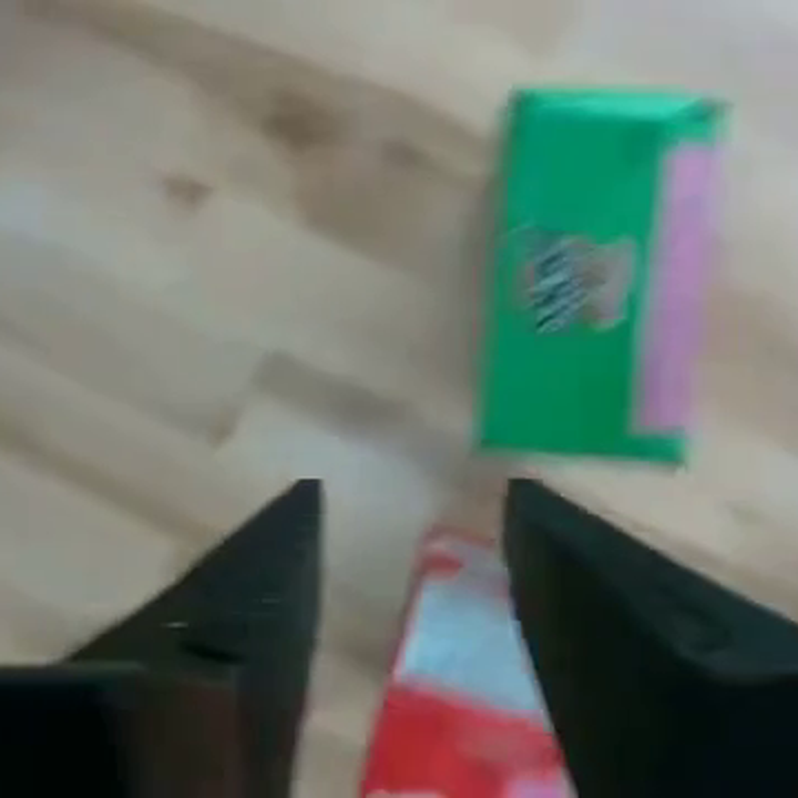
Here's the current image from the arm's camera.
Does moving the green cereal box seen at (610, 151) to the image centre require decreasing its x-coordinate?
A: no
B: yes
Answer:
B: yes
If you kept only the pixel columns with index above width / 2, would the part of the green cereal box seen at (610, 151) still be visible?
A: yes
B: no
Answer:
A: yes
